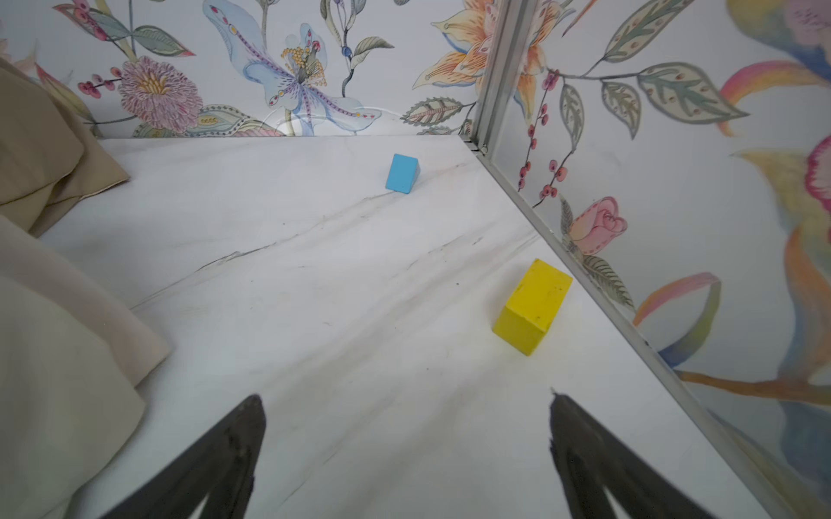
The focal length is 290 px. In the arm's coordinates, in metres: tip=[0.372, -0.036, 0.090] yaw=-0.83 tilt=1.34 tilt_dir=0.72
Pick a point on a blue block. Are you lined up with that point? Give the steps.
Blue block: at (405, 168)
Going straight down, the gripper lands at: (393, 483)
Error right in the image ≈ 0.001 m
Error up in the image ≈ 0.270 m
Image right, in the arm's axes = (cos(yaw), sin(yaw)) = (cos(-0.83), sin(-0.83)) = (0.675, -0.738)
Image up, in the arm's axes = (-sin(yaw), cos(yaw)) = (0.738, 0.675)
Move = error right × image right + error up × image up = 0.001 × (0.675, -0.738) + 0.270 × (0.738, 0.675) = (0.200, 0.182) m
Goal = tip + move = (0.372, -0.036) + (0.200, 0.182) = (0.572, 0.146) m
Length of the move = √(0.200² + 0.182²) = 0.270 m
Lined up (within 0.02 m)? 0.270 ≥ 0.02, so no
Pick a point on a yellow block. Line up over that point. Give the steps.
Yellow block: at (523, 323)
Going straight down, the gripper lands at: (393, 483)
Error right in the image ≈ 0.081 m
Error up in the image ≈ 0.078 m
Image right, in the arm's axes = (cos(yaw), sin(yaw)) = (cos(-0.83), sin(-0.83)) = (0.675, -0.738)
Image up, in the arm's axes = (-sin(yaw), cos(yaw)) = (0.738, 0.675)
Move = error right × image right + error up × image up = 0.081 × (0.675, -0.738) + 0.078 × (0.738, 0.675) = (0.112, -0.007) m
Goal = tip + move = (0.372, -0.036) + (0.112, -0.007) = (0.484, -0.043) m
Length of the move = √(0.112² + (-0.007)²) = 0.112 m
Lined up before the move (within 0.02 m)? 0.112 ≥ 0.02, so no
